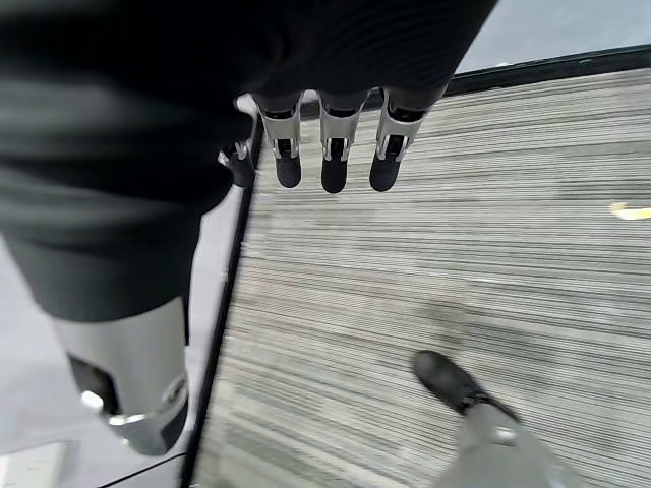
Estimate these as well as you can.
The picture puts point (x=283, y=24) at a depth of 0.056m.
The estimated distance from point (x=112, y=222) to point (x=32, y=434) is 0.644m.
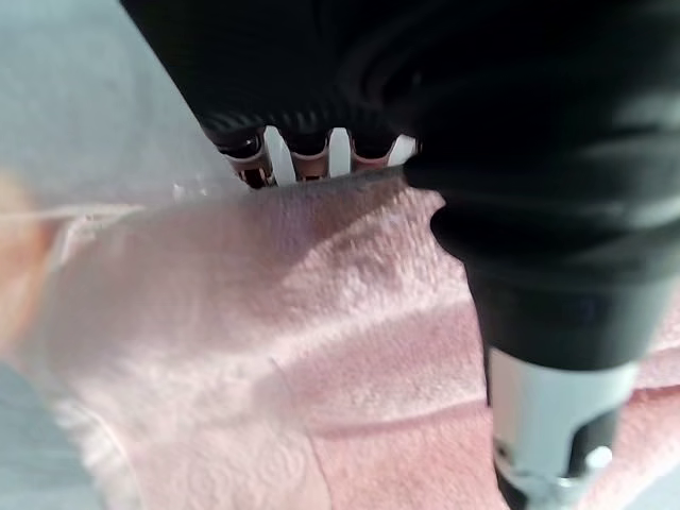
The picture puts point (x=66, y=261) at a depth of 0.189m.
The estimated distance from point (x=43, y=363) to point (x=541, y=420) is 0.243m.
